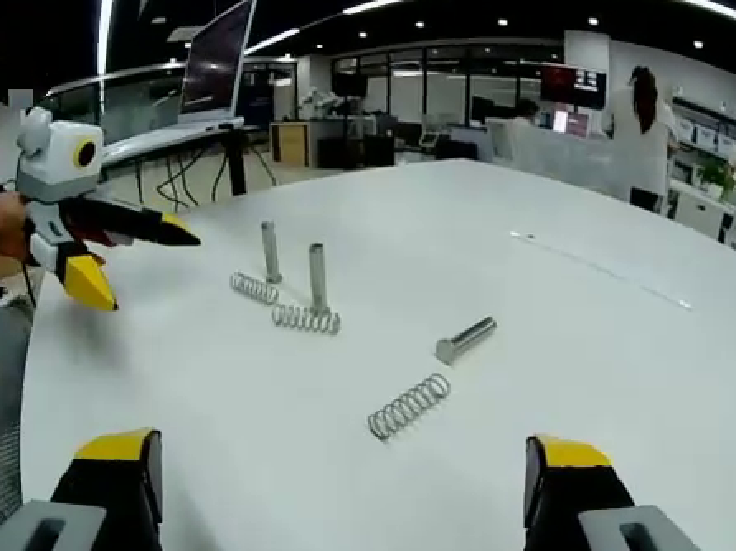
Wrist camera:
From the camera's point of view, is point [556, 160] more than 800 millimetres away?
yes
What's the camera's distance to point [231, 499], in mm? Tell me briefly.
Roughly 134 millimetres from the viewpoint.
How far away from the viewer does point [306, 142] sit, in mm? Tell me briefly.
Point [306, 142] sits about 4995 millimetres away.
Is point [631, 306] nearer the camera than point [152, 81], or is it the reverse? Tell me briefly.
Point [631, 306], by the look of it.
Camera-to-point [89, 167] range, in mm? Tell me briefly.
221 millimetres from the camera.
